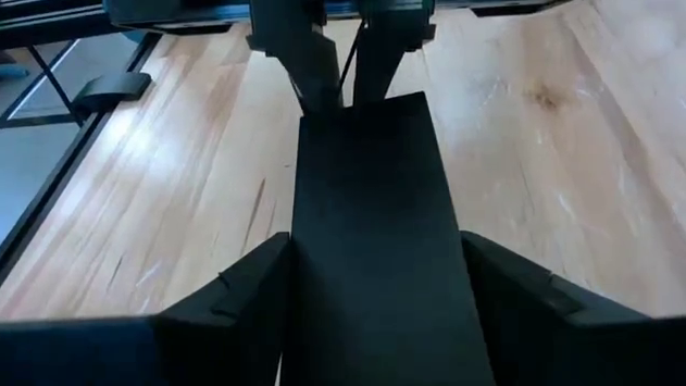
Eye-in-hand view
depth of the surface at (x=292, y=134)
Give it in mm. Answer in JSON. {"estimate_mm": 217}
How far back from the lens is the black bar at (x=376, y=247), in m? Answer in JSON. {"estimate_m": 0.10}
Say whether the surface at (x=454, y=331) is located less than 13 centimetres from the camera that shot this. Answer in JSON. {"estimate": true}
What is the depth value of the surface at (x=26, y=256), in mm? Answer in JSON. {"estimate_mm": 194}
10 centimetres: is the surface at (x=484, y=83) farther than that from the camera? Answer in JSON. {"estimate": true}
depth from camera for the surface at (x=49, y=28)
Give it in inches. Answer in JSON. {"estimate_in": 14}
